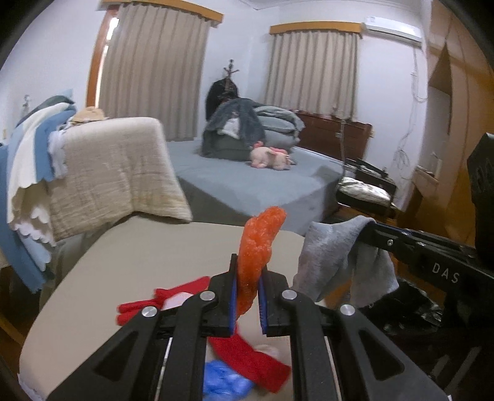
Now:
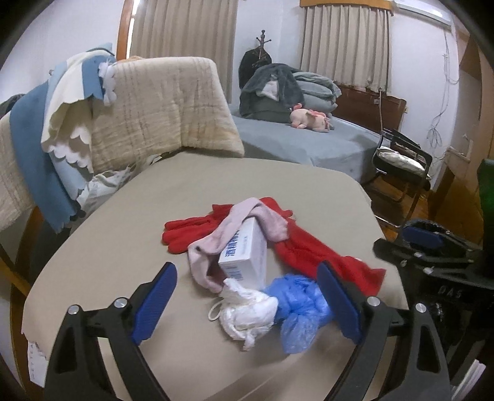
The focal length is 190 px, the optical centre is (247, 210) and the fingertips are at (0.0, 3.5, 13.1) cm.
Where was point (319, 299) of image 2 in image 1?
[235, 382]
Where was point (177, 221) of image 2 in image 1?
[128, 304]
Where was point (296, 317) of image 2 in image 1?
[215, 395]
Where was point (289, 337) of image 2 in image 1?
out of view
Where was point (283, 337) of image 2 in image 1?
out of view
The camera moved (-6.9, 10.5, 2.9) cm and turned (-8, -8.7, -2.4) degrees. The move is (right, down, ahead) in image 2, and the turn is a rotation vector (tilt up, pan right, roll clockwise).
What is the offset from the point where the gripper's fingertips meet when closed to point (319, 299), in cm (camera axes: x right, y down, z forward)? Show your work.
Match in image 1: (235, 382)
Lens distortion: too large to triangulate
Estimated depth ≈ 16.2 cm
Right of the camera ≈ 7.1 cm
Down from the camera ≈ 8.8 cm
From the fingertips = (right, down, depth) − fingertips = (7.1, 8.8, 16.2) − (0.0, 3.5, 13.1) = (7.1, 5.3, 3.1) cm
Would the fingertips close on that exact spot? no
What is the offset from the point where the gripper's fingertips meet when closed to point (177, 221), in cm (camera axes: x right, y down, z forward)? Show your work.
Match in image 1: (128, 304)
Lens distortion: too large to triangulate
Estimated depth ≈ 27.7 cm
Right of the camera ≈ -10.6 cm
Down from the camera ≈ 1.7 cm
From the fingertips = (right, down, depth) − fingertips = (-10.6, 1.7, 27.7) − (0.0, 3.5, 13.1) = (-10.6, -1.8, 14.6) cm
Would the fingertips close on that exact spot? no
